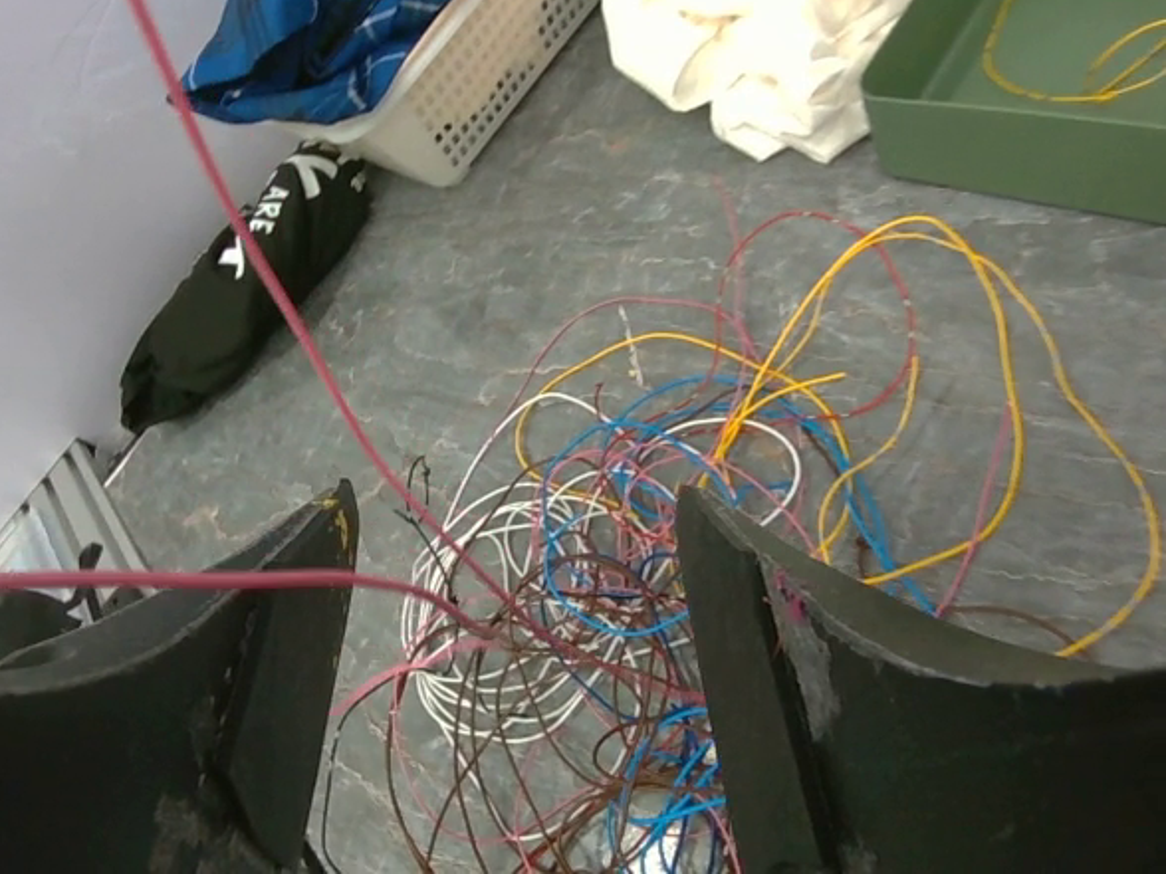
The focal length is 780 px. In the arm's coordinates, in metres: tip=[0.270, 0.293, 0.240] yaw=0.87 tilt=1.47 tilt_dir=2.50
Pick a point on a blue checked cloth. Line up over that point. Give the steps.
Blue checked cloth: pixel (330, 2)
Spot straight below the gripper: (790, 717)
Gap right in the image ≈ -0.165 m
Gap up in the image ≈ 0.409 m
Image right, in the arm's axes = (cos(yaw), sin(yaw)) = (cos(0.87), sin(0.87)) = (0.645, 0.764)
Image up, in the arm's axes = (-sin(yaw), cos(yaw)) = (-0.764, 0.645)
Move = gap right · image right + gap up · image up = -0.165 · (0.645, 0.764) + 0.409 · (-0.764, 0.645) = (-0.419, 0.138) m
New position = tip + move = (0.270, 0.293) + (-0.419, 0.138) = (-0.149, 0.431) m
Length of the move = √((-0.419)² + 0.138²) = 0.441 m
Lined up already (within 0.02 m)? 0.441 ≥ 0.02, so no
